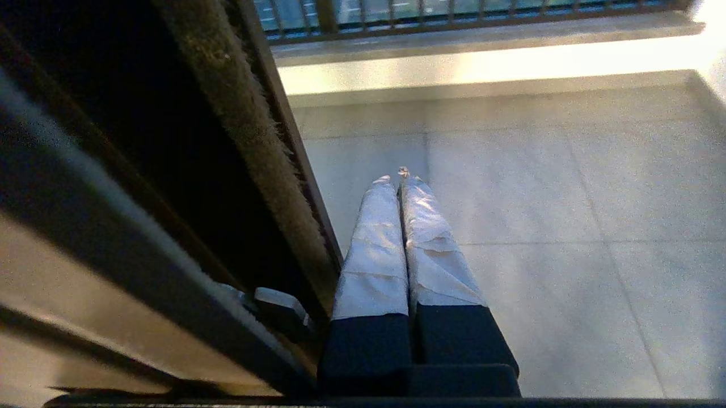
[request] How far back from the lens is the spot at pixel (709, 51), in m? Round it.
[reply] 1.5 m.
[request] Camera distance of the spot at pixel (450, 215), in m? Round it.
[reply] 1.4 m.
[request] How much more remote from the camera is the spot at pixel (695, 40) than the spot at pixel (537, 358), in m? Round it.
[reply] 0.4 m.
[request] How far does the spot at pixel (574, 92) lie from the point of view of this shot, in m? Round it.
[reply] 1.7 m.
[request] how far away is the spot at pixel (552, 249) from the camera in this shot
Give it in m. Round it.
[reply] 1.2 m.
[request] how far away is the spot at pixel (655, 200) from the camera in this shot
Give it in m. Round it.
[reply] 1.3 m.
[request] Any idea how far the spot at pixel (655, 200) is from the spot at pixel (537, 358), in m? Round it.
[reply] 0.7 m.
